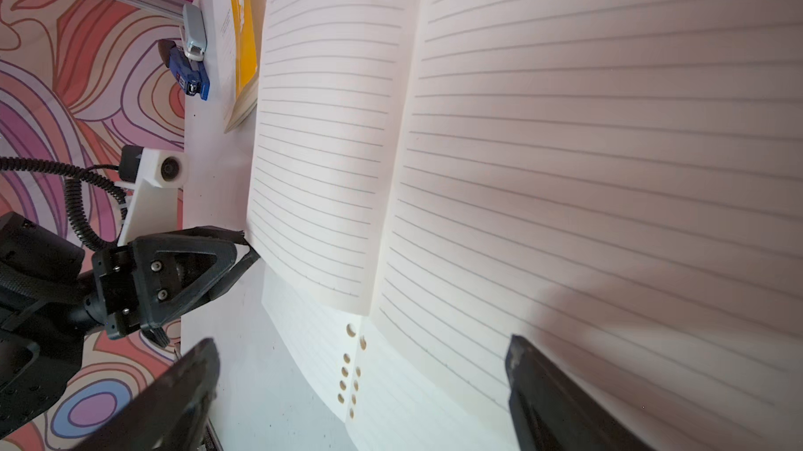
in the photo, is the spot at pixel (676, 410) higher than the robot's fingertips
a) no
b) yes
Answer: a)
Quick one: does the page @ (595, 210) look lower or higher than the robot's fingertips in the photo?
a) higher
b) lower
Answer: a)
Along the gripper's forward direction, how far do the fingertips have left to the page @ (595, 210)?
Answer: 0.9 inches
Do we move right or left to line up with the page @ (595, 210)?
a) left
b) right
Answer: b)
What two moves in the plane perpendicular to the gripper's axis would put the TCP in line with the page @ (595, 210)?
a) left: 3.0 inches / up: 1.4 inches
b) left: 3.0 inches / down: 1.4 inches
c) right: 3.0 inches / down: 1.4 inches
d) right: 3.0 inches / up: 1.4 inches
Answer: d)
